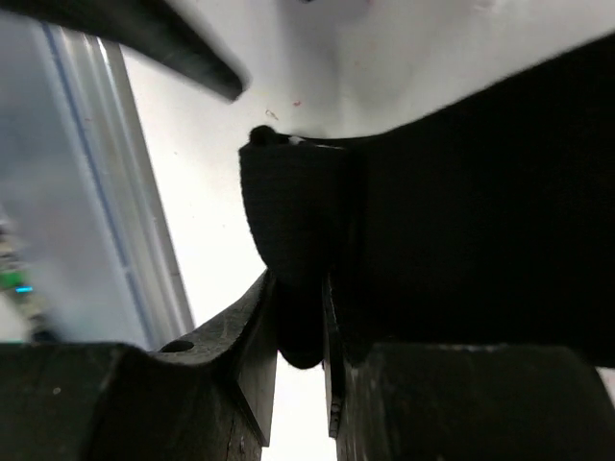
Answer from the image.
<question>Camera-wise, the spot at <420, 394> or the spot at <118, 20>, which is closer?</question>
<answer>The spot at <420, 394></answer>
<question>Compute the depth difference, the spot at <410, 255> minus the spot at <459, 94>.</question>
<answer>21 mm</answer>
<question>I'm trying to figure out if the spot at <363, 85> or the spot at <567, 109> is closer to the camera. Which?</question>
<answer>The spot at <567, 109></answer>
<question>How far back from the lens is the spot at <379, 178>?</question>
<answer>123 mm</answer>
